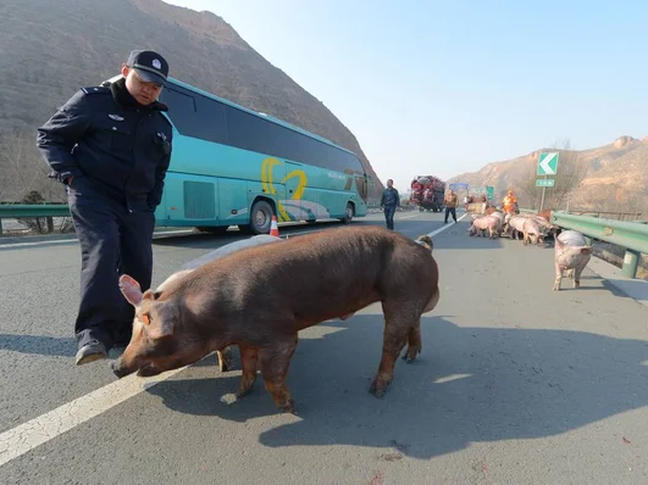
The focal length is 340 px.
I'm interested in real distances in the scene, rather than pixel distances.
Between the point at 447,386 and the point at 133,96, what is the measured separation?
316 centimetres

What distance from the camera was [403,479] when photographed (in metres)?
1.61

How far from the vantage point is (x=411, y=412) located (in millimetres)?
2129

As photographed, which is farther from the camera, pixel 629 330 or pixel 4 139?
pixel 4 139

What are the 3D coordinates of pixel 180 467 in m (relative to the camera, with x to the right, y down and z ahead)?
(-0.71, 1.12, 1.68)

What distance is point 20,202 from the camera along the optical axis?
39.5ft

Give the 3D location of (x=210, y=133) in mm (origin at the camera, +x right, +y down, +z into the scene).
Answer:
(-3150, -3038, 9410)

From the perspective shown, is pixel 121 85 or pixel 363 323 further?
pixel 363 323

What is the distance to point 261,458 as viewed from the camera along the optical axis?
1.74 metres

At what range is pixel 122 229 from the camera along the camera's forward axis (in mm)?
2727

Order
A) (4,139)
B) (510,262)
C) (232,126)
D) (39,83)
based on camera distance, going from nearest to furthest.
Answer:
(510,262) < (232,126) < (4,139) < (39,83)

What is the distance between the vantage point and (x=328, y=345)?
315 centimetres

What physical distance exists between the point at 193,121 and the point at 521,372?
9.07 metres

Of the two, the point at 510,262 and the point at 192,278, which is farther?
the point at 510,262

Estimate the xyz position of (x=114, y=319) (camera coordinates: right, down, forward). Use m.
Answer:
(-1.53, 0.57, 2.48)

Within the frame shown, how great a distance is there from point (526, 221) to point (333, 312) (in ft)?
34.0

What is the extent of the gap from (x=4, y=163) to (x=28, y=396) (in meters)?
22.6

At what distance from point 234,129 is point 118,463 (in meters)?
9.80

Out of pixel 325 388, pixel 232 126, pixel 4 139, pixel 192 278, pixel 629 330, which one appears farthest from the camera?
pixel 4 139

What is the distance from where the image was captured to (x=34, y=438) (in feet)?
5.98

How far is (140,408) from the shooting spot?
6.98 ft

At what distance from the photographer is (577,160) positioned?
31.6m

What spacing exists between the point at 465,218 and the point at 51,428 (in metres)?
25.5
